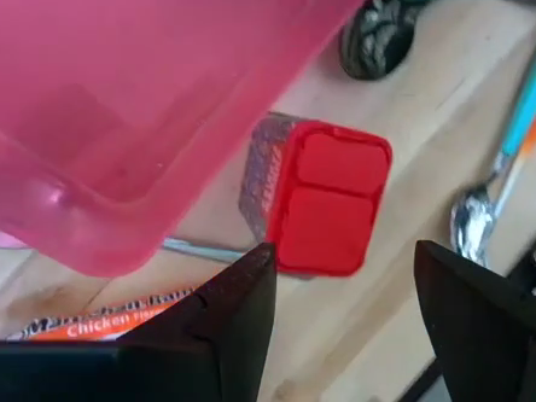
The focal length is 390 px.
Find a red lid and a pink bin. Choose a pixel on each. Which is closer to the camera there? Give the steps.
Red lid: at (327, 203), depth ≈ 16.4 cm
Pink bin: at (104, 100), depth ≈ 19.9 cm
Comparison: 16.4 < 19.9
Closer to the camera: red lid
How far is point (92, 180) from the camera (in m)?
0.205
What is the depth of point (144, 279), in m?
0.225
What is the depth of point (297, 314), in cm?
26.4
